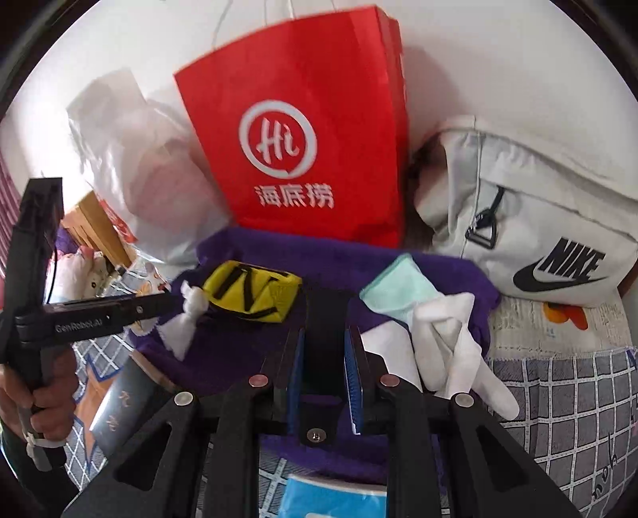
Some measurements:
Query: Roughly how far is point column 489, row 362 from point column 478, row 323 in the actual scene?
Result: 4.8 centimeters
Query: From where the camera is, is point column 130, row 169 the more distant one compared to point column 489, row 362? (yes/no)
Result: Yes
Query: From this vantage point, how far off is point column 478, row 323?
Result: 17.8 centimeters
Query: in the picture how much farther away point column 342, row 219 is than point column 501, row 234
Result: 7.0 centimeters
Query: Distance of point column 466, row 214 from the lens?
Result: 21.1 centimeters
